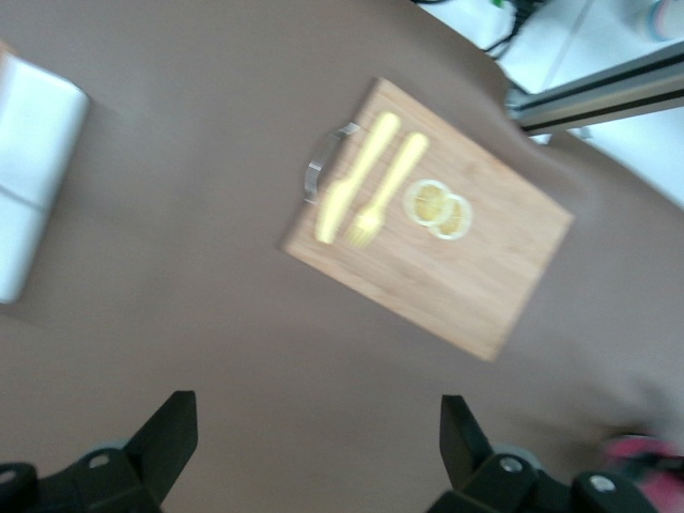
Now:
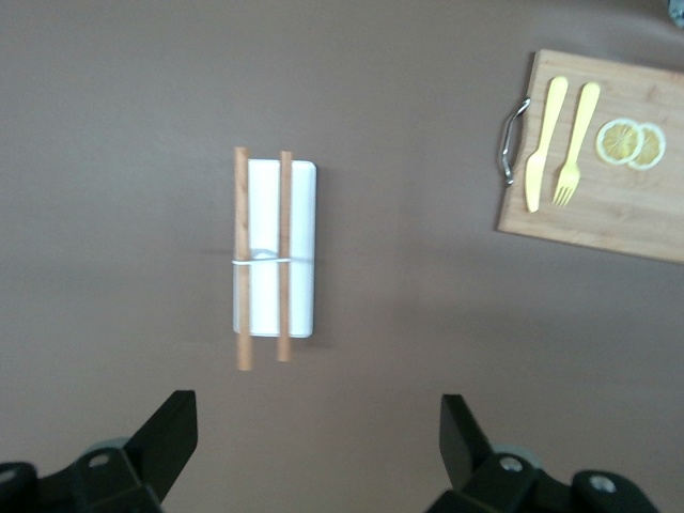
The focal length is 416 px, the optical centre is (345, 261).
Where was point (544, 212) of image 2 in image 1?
[336, 247]
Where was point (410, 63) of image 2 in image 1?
[242, 30]
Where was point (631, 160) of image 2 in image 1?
[433, 226]
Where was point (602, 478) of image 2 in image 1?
on the gripper
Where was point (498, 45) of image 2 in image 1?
[343, 55]
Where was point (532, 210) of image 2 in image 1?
[324, 240]
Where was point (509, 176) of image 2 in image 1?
[311, 196]
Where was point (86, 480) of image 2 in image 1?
on the gripper
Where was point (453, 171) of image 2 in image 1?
[253, 168]
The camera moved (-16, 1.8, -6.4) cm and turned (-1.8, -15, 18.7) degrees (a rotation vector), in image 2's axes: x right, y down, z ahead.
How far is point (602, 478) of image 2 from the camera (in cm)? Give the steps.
Match in image 1: it moves with the camera, so can't triangulate
Depth by eye ≈ 10.0 cm
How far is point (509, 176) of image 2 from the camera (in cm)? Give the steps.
Match in image 1: (311, 196)
Lens distortion: small
With the camera's turn undone = (311, 196) rotated by (1.8, 15, -18.7) degrees = (397, 179)
Disparity in x = 397 - 509 = -112 px
Pixels from centre = 397 - 345 = 52 px
Depth = (focal length · move right - pixels from centre · move ahead) / disparity = (416 · (-16) - 52 · (-6.4)) / (-112) = (-6656 - (-332.8)) / (-112) = -6323.2 / (-112) = 56.5 cm
